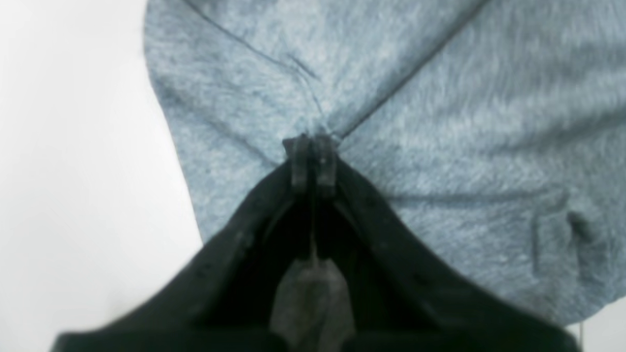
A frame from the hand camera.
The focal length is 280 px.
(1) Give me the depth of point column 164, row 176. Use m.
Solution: Roughly 0.119 m.
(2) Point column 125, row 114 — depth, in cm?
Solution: That's 11.6 cm.
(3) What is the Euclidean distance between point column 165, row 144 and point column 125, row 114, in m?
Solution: About 0.020 m apart.
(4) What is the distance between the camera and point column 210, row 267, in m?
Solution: Approximately 0.062 m.
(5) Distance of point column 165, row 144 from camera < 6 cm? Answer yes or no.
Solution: No.
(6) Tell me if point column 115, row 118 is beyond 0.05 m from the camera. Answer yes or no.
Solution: Yes.
